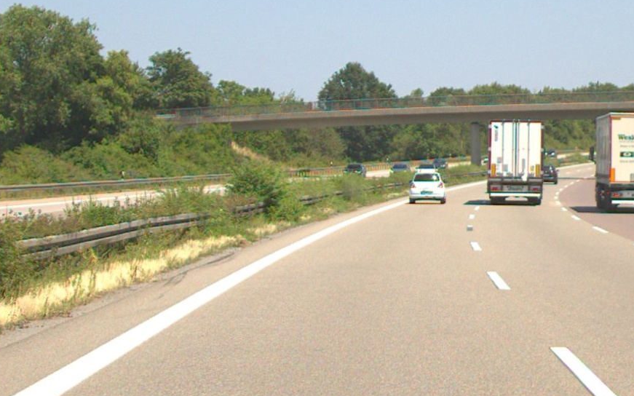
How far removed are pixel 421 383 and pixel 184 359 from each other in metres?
2.97

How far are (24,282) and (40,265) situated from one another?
65 cm

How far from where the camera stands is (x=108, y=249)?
3826 centimetres

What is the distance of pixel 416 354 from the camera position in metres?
21.2

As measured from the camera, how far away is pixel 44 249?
104 feet

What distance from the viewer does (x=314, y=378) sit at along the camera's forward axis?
18.9 m

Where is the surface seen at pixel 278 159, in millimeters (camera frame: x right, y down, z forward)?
(-1188, -1201, 77596)

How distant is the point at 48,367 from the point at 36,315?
20.9 ft

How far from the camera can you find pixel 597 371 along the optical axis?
19.8 meters

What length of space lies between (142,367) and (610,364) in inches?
150

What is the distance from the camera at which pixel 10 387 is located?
17.9 m

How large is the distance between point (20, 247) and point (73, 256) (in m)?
5.46

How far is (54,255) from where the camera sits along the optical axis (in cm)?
3138

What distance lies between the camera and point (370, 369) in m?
19.9

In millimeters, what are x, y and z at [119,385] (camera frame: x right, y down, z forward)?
(-1425, 1348, 18109)

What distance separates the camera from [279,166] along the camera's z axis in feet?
253

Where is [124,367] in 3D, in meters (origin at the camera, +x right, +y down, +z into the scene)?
(-1.53, 1.35, 19.96)
